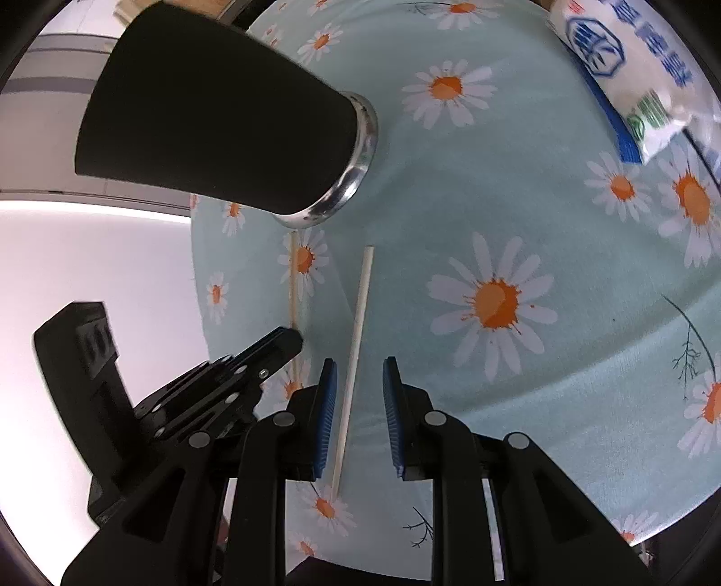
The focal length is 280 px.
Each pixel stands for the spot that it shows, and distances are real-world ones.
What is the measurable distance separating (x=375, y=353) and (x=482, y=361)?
62 millimetres

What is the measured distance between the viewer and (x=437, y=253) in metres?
0.137

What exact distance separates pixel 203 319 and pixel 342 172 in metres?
0.259

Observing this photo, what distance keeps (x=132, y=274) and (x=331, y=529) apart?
4.960 feet

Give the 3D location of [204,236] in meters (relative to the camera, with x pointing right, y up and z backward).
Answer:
(-0.198, 0.080, -0.313)

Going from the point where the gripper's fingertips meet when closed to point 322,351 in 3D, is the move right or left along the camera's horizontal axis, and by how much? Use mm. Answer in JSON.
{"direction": "left", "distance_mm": 24}

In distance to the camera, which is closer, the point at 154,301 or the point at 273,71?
the point at 273,71

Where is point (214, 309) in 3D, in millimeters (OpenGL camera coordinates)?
(-163, -11, -286)

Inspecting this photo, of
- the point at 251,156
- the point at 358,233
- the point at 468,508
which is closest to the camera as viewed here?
the point at 468,508

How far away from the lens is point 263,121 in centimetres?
10.9

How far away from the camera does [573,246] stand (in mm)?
95

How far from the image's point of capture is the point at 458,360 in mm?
129

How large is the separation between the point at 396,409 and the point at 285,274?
151mm

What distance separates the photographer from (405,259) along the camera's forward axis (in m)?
0.148

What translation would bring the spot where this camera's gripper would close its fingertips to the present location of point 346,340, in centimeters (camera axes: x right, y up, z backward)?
(-0.8, 1.1, -4.3)

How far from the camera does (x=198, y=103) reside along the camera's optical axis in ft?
0.265

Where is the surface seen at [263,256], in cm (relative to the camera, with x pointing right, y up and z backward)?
(-8.0, 3.6, -22.7)

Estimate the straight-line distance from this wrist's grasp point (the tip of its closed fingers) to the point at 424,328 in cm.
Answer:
4.1

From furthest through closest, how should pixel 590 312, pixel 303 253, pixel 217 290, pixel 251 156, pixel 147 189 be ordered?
pixel 147 189, pixel 217 290, pixel 303 253, pixel 251 156, pixel 590 312

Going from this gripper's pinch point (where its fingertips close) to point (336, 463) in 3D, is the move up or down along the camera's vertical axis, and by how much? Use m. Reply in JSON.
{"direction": "down", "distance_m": 0.083}

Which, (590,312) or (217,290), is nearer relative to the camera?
(590,312)

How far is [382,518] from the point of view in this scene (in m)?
0.152

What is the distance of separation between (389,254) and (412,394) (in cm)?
8.4

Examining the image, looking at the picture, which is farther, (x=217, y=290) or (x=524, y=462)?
(x=217, y=290)

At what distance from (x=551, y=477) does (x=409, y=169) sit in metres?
0.156

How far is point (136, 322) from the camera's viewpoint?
104.7 centimetres

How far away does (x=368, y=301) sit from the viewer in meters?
0.162
